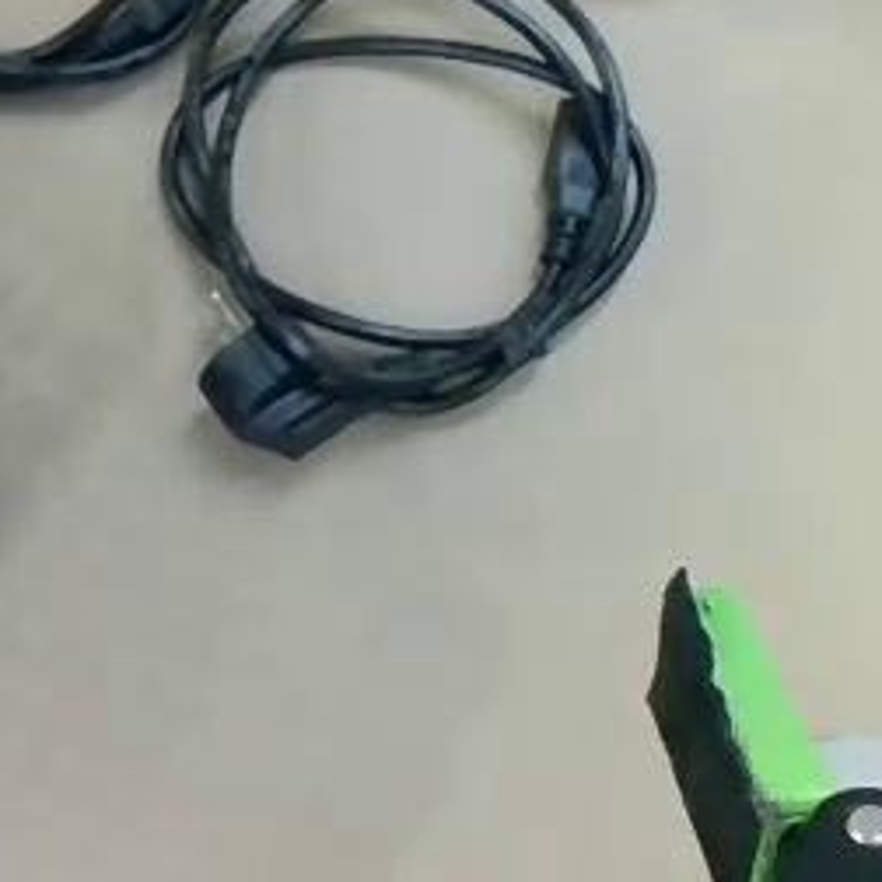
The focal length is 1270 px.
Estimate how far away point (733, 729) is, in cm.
11.7
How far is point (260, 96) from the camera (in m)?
0.43
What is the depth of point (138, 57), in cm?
42.1
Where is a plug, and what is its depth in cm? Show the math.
Location: (267, 397)
Endpoints: (213, 354), (322, 443)
Size in pixels = sqrt((322 - 213)**2 + (443 - 354)**2) = 141 px
True size ~ 4.2 cm
Distance from the camera = focal length * true size / size in pixels = 1270 * 4.2 / 141 = 37.8 cm
